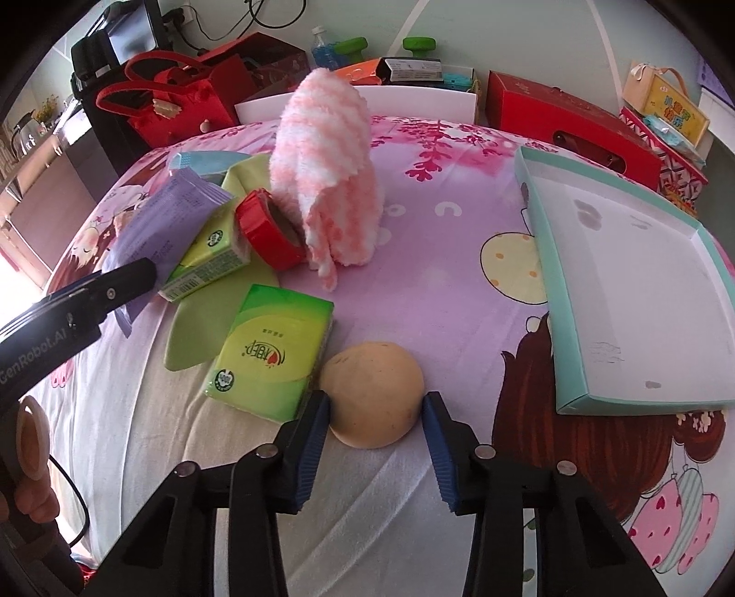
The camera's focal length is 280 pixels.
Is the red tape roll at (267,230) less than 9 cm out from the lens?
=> No
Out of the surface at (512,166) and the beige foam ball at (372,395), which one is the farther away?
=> surface at (512,166)
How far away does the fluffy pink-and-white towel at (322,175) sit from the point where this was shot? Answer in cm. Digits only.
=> 12.2
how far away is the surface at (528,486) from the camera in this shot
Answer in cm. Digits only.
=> 6.3
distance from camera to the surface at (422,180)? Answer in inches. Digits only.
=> 8.7
